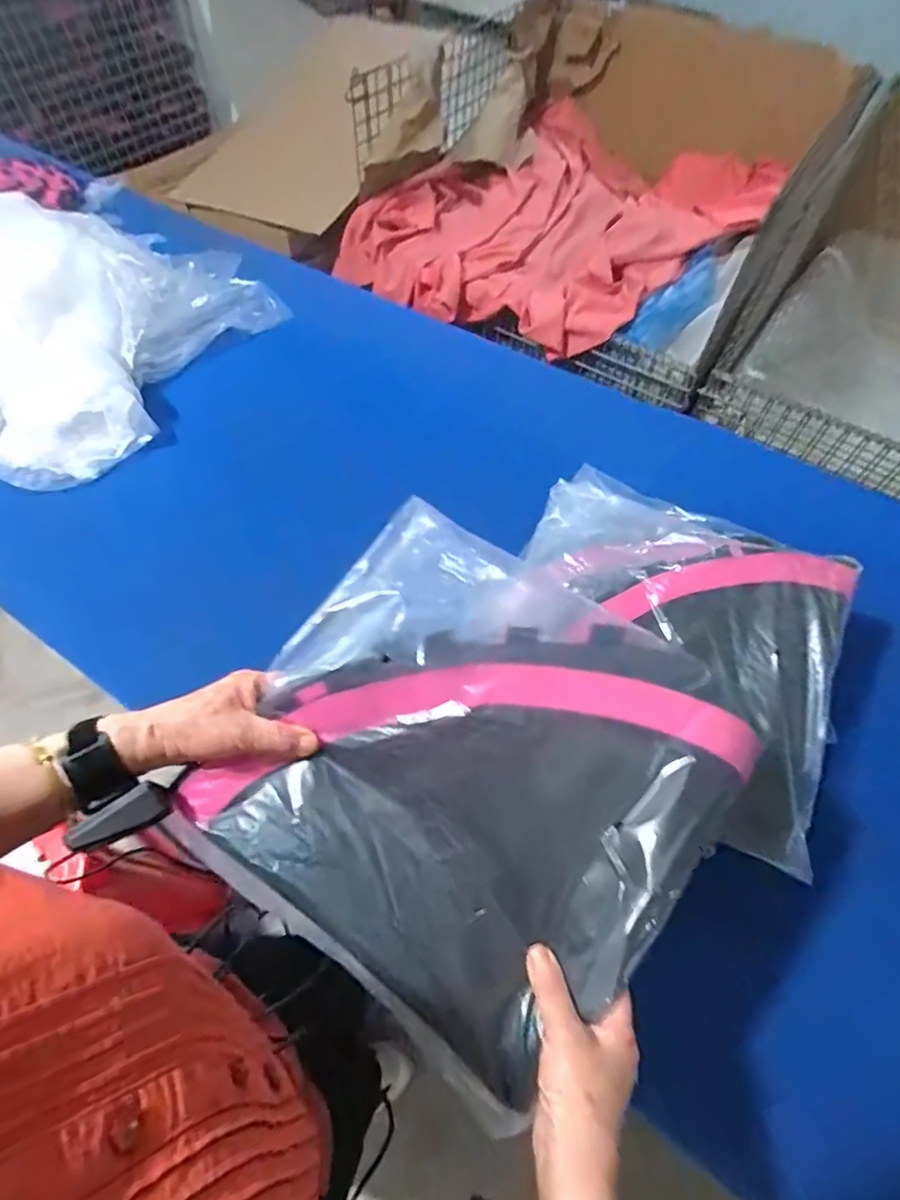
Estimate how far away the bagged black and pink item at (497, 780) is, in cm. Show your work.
Opposite edges: (694, 658), (408, 1037)
Real size ≈ 41.4 cm
Size in pixels = √((694 - 408)² + (1037 - 658)²) = 475 px
Focal length ≈ 580 px
Distance = focal length · real size / size in pixels = 580 · 41.4 / 475 = 50.6 cm
